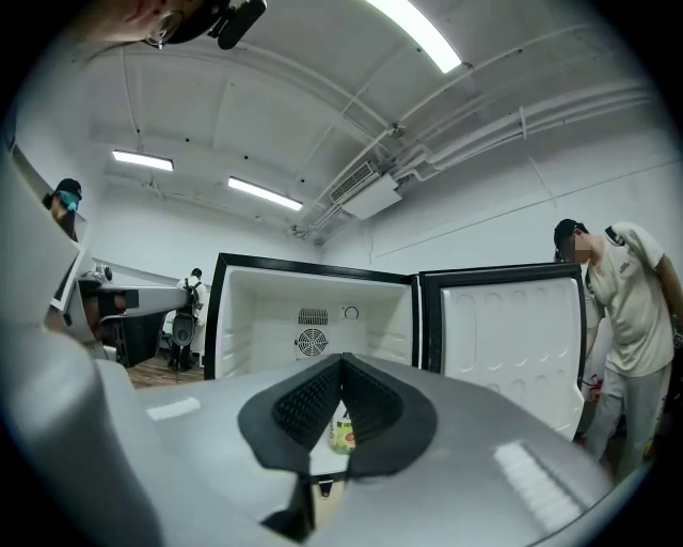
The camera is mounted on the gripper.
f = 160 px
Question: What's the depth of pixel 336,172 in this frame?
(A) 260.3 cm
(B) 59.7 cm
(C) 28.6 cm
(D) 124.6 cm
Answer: (A) 260.3 cm

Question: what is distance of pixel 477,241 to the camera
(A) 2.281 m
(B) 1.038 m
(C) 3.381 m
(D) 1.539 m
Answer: (D) 1.539 m

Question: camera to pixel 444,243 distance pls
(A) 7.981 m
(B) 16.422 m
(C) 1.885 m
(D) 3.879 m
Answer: (C) 1.885 m

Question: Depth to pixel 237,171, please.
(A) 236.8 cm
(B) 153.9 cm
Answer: (A) 236.8 cm

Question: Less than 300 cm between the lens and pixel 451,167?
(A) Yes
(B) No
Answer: (A) Yes

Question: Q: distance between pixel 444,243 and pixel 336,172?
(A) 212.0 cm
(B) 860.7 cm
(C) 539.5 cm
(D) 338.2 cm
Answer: (A) 212.0 cm

